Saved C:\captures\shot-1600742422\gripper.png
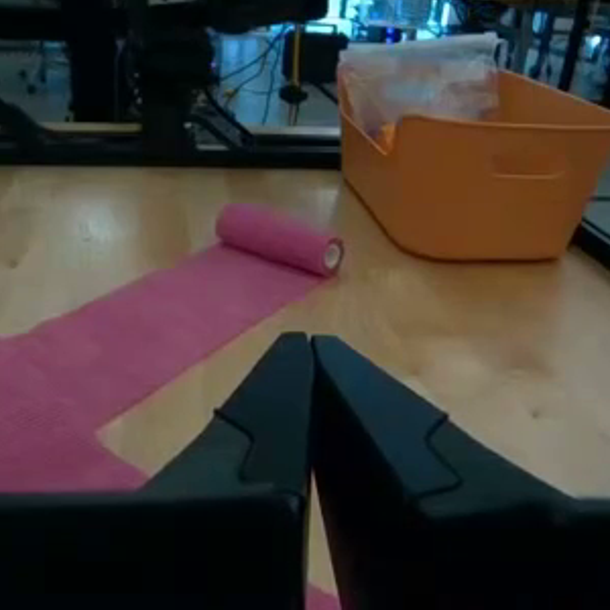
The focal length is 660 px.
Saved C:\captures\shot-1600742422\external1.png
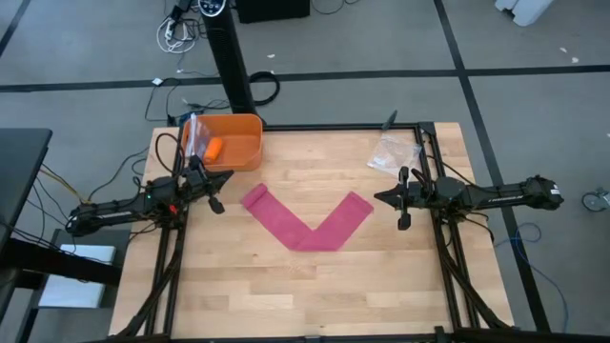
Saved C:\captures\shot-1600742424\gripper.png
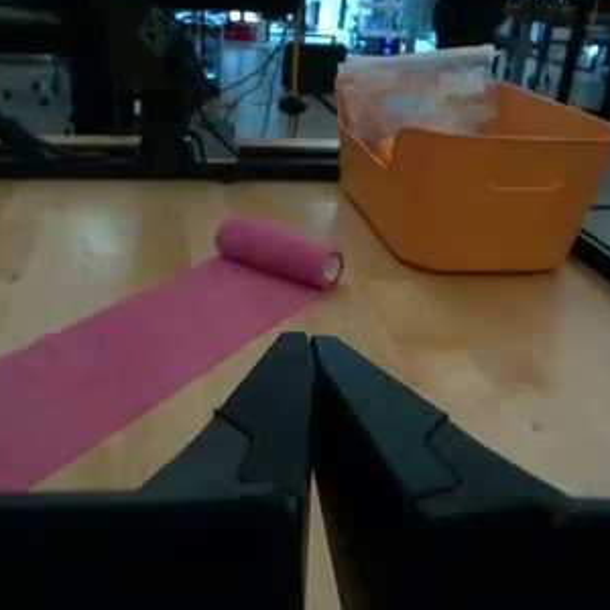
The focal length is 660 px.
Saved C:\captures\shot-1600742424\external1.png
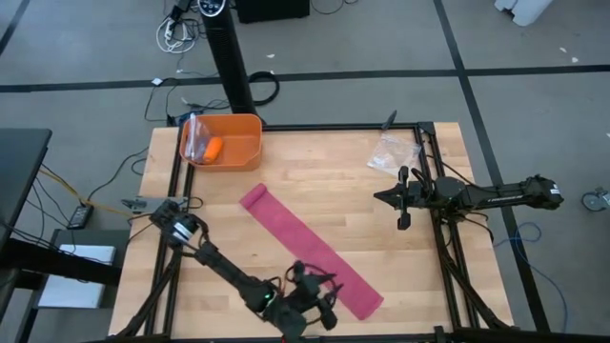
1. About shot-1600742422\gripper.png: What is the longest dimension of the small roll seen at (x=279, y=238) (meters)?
Estimated 0.107 m.
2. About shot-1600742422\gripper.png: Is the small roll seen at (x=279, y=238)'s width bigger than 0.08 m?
No
